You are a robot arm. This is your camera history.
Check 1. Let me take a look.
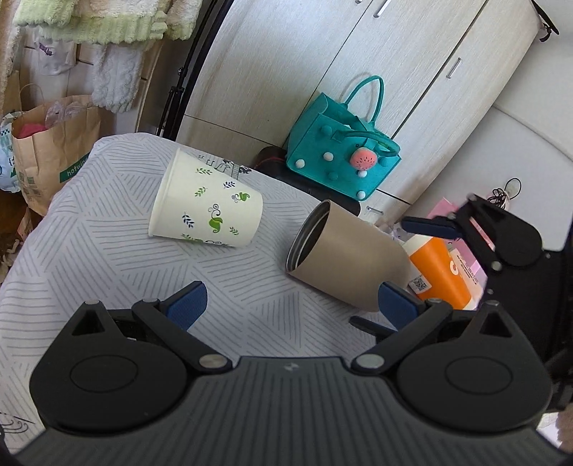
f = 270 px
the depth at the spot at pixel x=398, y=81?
75.0cm
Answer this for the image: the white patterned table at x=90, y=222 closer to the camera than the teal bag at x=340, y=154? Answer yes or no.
yes
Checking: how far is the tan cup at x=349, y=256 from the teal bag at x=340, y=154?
53.5cm
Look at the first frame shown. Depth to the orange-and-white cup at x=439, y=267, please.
29.5cm
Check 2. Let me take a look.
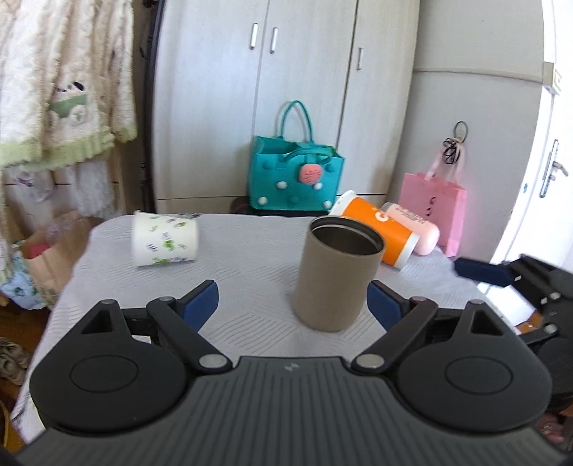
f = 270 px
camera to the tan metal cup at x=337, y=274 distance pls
22.1cm
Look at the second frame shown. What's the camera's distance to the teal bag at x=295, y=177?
82.2cm
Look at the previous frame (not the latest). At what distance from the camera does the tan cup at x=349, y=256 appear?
21.2cm
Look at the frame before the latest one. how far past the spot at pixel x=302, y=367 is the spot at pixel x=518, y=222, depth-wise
9.3cm
